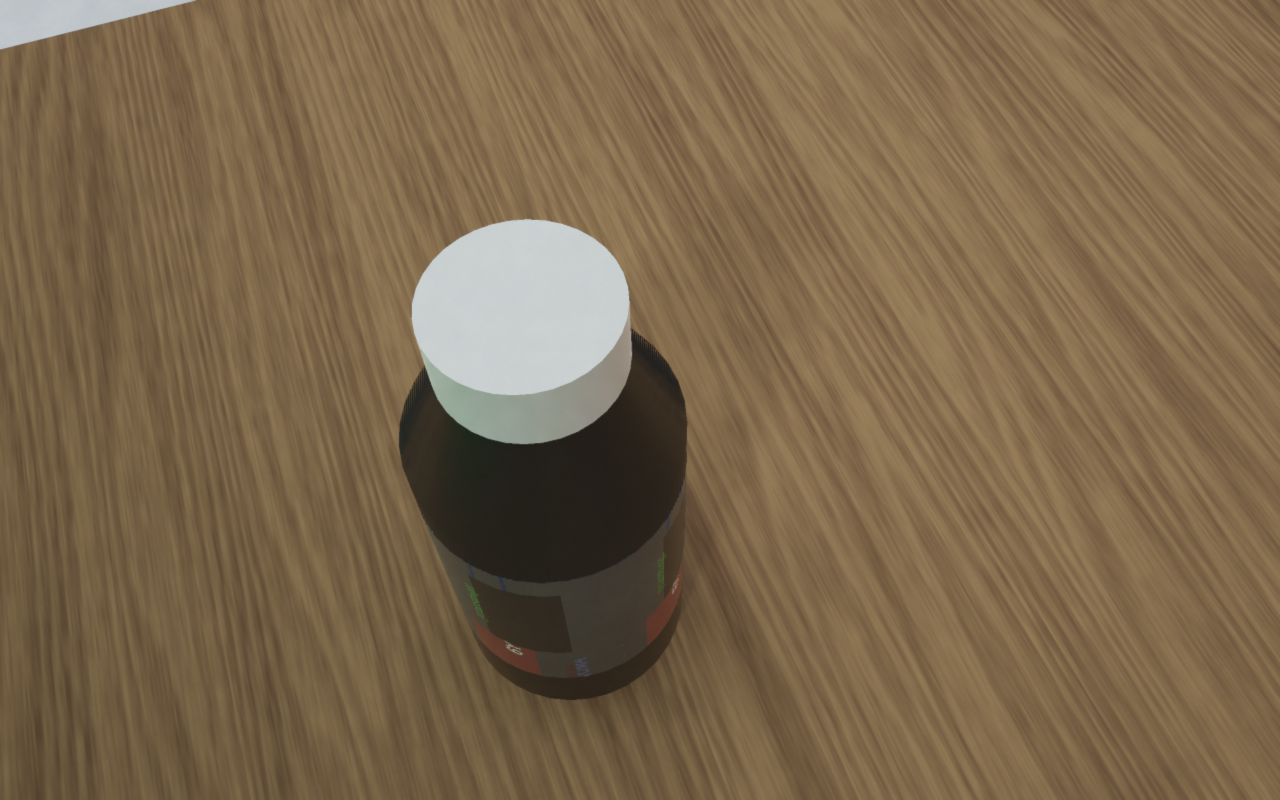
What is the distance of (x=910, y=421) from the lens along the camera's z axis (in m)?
0.265

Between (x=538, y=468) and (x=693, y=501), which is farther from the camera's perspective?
(x=693, y=501)

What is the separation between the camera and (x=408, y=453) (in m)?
0.175

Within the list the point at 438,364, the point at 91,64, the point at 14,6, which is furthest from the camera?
the point at 14,6

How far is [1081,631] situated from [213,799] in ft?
0.599

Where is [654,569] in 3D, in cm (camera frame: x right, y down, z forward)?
(0.3, 2.9, 19.3)

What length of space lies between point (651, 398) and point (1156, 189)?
199mm

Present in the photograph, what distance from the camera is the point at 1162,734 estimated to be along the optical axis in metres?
0.225

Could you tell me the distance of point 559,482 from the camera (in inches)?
6.39

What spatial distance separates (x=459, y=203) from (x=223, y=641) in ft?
0.427

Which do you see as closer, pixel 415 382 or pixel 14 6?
pixel 415 382

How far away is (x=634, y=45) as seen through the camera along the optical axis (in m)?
0.336

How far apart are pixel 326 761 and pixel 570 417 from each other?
0.115 metres

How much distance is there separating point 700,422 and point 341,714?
0.103 meters

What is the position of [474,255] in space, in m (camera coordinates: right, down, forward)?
(-0.023, -0.021, 0.158)

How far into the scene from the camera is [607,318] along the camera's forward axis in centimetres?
15.2

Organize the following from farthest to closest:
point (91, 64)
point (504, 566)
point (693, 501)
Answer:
point (91, 64) → point (693, 501) → point (504, 566)

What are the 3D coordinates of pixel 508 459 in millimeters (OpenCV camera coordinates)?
(-19, 9, 160)

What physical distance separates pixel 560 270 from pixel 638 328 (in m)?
0.125

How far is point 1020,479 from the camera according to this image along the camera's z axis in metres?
0.256

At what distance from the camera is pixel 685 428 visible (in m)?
0.180

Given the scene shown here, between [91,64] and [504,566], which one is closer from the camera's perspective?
[504,566]

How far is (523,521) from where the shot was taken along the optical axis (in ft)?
0.543
